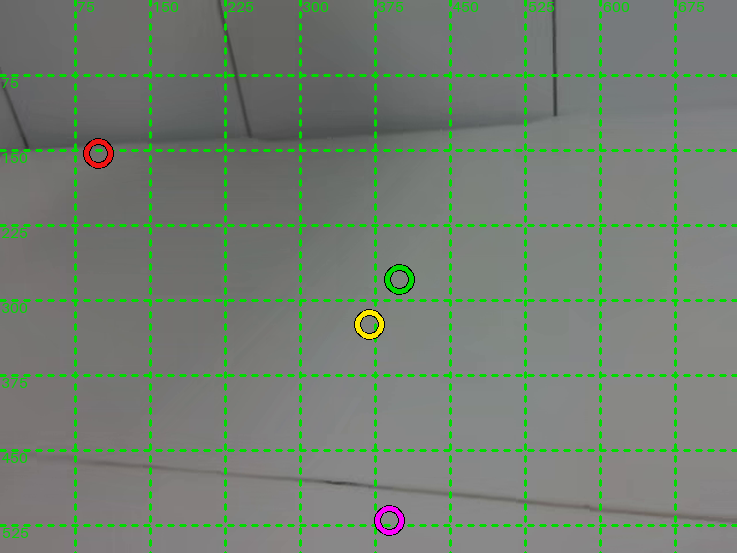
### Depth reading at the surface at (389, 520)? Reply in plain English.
About 31.9 cm.

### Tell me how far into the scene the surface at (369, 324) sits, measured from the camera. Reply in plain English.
The surface at (369, 324) sits about 47.8 cm away.

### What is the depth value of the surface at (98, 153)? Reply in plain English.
98.4 cm, roughly.

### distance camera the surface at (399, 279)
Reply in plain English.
The camera is 53.1 cm from the surface at (399, 279).

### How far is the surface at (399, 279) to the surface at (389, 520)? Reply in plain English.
Around 23.9 cm, point to point.

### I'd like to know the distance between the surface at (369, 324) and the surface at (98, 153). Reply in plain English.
Somewhere around 66.7 cm.

